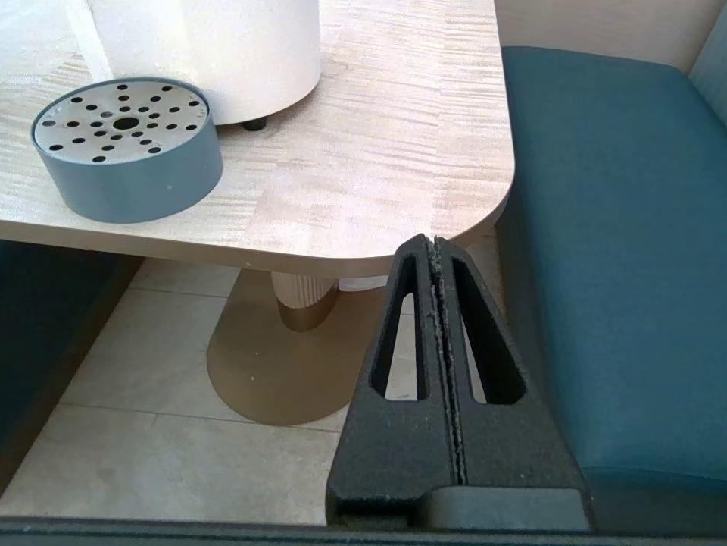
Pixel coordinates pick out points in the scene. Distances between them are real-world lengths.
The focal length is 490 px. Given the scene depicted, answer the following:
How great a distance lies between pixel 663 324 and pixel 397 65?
1.735ft

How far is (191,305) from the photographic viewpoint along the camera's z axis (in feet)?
4.04

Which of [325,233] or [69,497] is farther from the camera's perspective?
[69,497]

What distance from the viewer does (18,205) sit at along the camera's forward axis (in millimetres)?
362

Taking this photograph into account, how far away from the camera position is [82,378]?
3.575 ft

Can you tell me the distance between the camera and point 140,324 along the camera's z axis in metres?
1.19

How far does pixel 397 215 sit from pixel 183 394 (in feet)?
2.87

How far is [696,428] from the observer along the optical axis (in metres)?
0.58

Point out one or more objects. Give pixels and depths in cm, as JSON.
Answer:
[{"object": "drip tray", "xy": [126, 147], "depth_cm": 32.3}]

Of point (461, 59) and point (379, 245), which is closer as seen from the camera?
point (379, 245)

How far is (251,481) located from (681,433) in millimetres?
736

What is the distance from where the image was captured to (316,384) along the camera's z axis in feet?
3.54

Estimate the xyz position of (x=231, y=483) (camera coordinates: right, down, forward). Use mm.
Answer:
(-253, 402, 937)

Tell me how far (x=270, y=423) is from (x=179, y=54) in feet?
2.64

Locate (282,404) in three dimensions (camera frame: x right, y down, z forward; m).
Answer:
(-0.174, 0.281, 1.049)

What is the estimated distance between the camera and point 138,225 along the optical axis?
0.34 m

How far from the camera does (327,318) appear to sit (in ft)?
3.91

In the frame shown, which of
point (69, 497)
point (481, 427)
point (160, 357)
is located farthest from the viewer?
point (160, 357)
